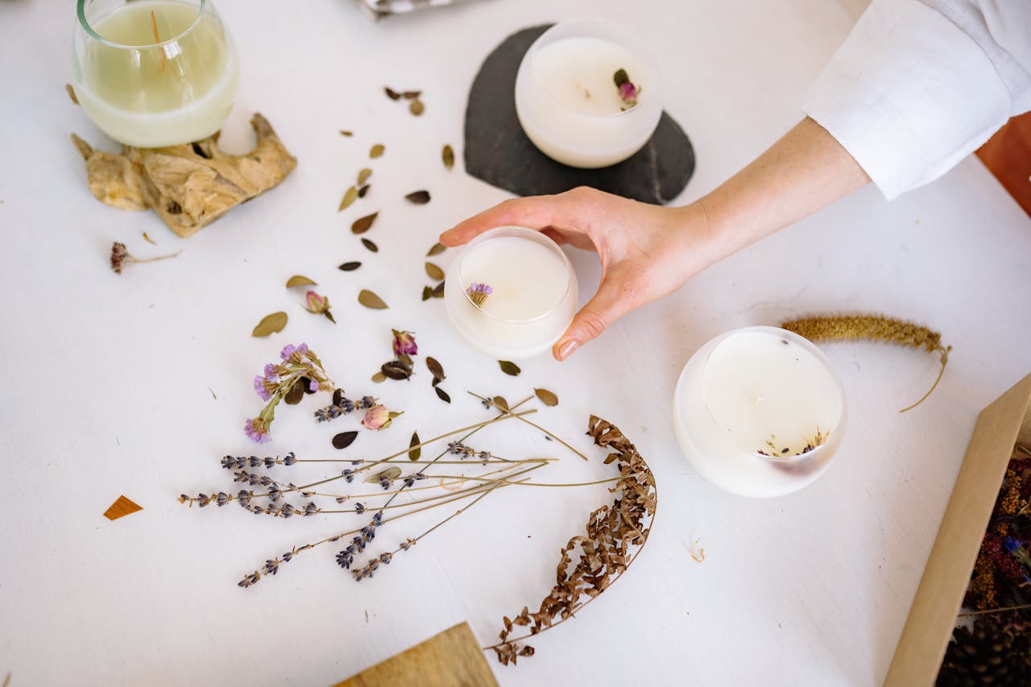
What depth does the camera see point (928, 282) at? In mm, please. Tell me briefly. Close to 731 mm.
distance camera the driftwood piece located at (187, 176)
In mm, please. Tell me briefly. Maybe 692 mm.
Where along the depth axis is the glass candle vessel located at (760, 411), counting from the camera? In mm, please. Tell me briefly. Looks like 630 mm.
